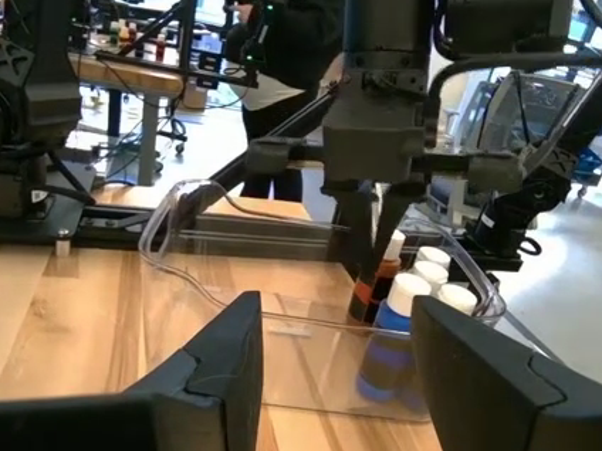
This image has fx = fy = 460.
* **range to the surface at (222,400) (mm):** 59
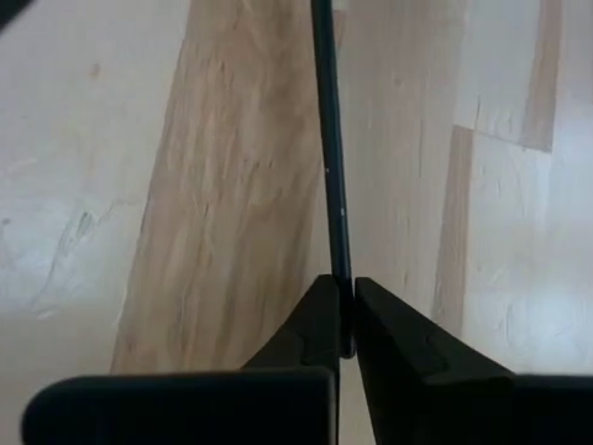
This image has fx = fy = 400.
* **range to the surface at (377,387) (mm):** 80
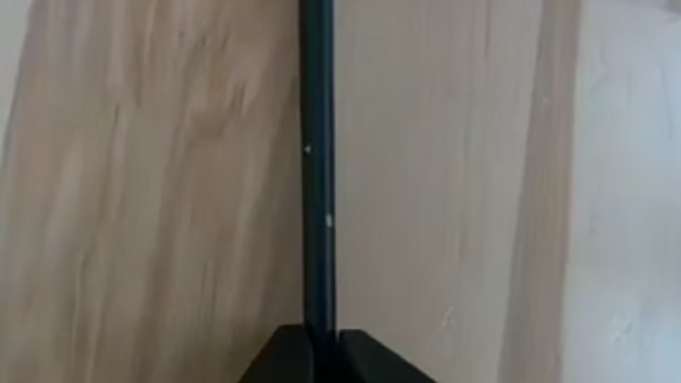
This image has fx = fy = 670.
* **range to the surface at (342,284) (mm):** 112
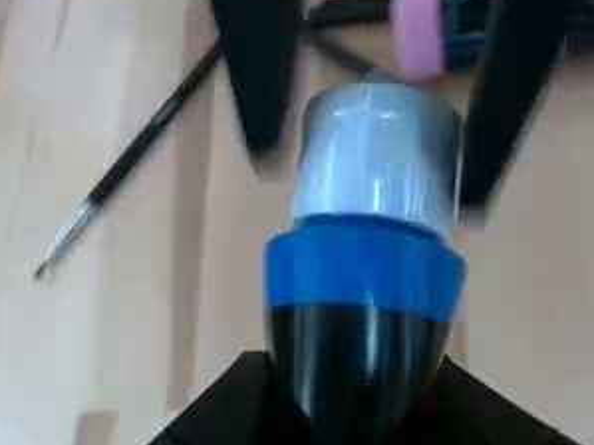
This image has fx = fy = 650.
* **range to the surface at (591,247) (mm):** 194
